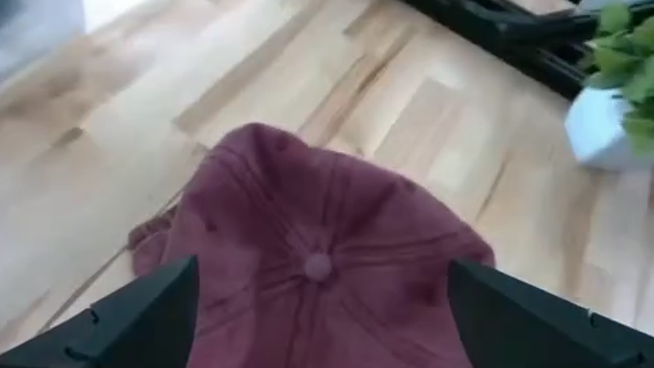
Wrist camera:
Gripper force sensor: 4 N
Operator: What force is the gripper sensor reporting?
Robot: 4 N
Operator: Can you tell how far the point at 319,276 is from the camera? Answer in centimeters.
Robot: approx. 25.6 cm
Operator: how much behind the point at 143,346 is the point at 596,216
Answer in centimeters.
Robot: approx. 31.2 cm
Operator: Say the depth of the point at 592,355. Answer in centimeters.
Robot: approx. 6.6 cm
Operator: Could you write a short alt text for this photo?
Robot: A maroon cap lies on a light wooden surface between two dark gripper fingers, with a potted plant nearby.
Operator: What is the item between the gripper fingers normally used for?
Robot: It is worn on the head, often for style or to shade the face from the sun.
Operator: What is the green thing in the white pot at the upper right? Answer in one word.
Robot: Plant
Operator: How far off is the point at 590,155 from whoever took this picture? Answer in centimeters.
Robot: approx. 39.8 cm
